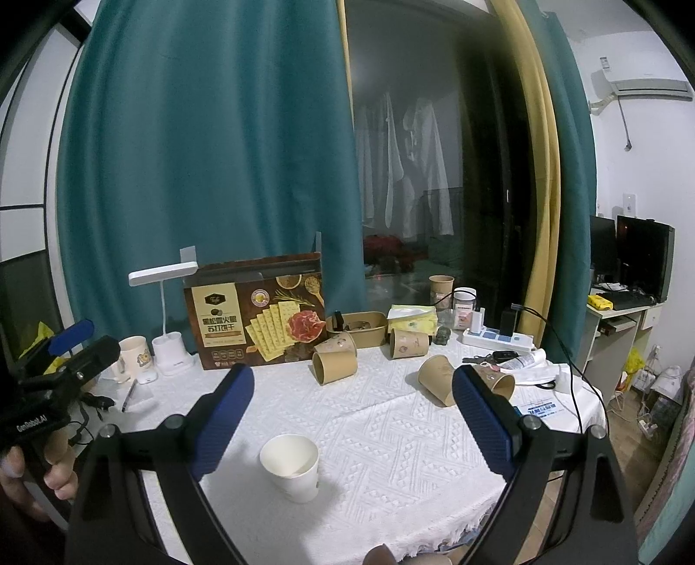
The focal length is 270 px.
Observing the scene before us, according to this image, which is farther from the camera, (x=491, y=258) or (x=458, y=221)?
(x=458, y=221)

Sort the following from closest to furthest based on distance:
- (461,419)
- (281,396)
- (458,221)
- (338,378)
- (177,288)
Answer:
(461,419) < (281,396) < (338,378) < (177,288) < (458,221)

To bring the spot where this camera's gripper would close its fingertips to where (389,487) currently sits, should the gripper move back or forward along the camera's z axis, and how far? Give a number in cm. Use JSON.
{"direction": "forward", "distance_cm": 15.6}

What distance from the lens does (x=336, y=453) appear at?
13.93 inches

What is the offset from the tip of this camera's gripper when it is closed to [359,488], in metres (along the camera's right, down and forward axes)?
(0.009, 0.231, 0.159)

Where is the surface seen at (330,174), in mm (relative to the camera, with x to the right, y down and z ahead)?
(-53, -281, 599)

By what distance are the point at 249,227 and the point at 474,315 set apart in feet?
2.036

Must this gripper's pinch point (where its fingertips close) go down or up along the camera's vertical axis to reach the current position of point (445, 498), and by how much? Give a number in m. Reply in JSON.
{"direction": "down", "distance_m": 0.234}

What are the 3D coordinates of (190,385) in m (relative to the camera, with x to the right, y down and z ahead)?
(-0.375, 0.219, 0.508)

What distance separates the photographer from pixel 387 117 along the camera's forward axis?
41.09 inches

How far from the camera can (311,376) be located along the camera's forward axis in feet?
1.867

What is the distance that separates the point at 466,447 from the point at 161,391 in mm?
630

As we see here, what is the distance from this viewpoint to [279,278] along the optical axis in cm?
57.2

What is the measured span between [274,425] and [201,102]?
0.772 metres

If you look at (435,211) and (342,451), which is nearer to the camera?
(342,451)

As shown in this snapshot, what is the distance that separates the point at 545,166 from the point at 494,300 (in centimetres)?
67.3

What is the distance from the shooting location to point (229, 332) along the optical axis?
572mm

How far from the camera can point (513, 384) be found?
402 millimetres

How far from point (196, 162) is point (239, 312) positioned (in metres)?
0.398

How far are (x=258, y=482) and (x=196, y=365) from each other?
41.6cm

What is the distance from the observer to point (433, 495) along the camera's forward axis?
0.862 ft

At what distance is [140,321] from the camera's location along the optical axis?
0.588 m

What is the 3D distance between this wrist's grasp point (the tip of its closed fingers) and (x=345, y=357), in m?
0.430

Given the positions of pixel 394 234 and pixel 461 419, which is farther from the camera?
pixel 394 234

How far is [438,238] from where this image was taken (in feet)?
4.523

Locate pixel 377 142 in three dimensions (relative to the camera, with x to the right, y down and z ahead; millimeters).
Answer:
(114, -676, 1086)

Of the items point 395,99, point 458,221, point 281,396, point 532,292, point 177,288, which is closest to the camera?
point 281,396
